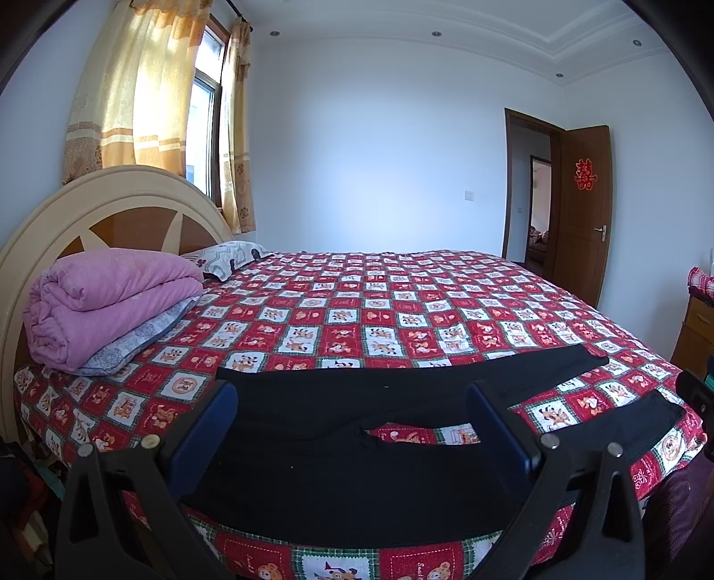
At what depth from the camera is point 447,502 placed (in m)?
0.246

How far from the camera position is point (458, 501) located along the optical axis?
0.245 meters

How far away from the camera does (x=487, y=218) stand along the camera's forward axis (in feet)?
7.873

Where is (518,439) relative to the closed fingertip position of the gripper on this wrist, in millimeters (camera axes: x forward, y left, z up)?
(-62, -55, -9)

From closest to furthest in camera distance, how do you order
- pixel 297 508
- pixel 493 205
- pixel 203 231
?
pixel 297 508 < pixel 203 231 < pixel 493 205

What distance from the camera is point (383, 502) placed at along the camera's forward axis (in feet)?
0.833

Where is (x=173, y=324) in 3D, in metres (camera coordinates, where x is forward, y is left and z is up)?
(0.657, 0.495, -0.056)

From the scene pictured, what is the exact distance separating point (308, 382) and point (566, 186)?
3321 mm

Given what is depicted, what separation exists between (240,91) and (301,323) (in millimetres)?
1933

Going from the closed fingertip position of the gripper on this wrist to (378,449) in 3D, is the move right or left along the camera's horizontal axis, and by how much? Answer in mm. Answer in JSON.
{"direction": "right", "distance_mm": 39}

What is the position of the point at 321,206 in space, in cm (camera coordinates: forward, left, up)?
(239.1, 24.7, 89.6)

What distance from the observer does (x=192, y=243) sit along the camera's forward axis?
1.307 meters

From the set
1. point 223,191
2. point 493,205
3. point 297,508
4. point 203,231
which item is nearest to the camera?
point 297,508

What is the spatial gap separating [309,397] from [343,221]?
2.222m

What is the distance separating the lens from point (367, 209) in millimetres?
2402

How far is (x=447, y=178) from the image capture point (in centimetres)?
227.5

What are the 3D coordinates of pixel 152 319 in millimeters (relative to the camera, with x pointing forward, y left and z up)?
(583, 515, -40)

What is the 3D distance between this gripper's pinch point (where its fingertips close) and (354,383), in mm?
343

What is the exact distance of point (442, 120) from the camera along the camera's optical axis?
6.739 ft

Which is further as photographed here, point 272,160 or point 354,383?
point 272,160

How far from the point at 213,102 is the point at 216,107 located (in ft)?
0.163

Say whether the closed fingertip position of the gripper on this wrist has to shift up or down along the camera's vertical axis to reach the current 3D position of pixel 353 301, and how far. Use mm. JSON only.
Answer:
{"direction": "up", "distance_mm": 44}

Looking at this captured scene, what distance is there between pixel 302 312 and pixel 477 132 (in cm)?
256.9

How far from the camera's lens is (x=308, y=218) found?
95.62 inches

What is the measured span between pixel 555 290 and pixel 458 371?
88.8 centimetres

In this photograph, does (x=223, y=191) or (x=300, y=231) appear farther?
(x=300, y=231)

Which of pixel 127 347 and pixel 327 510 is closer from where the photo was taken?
pixel 327 510
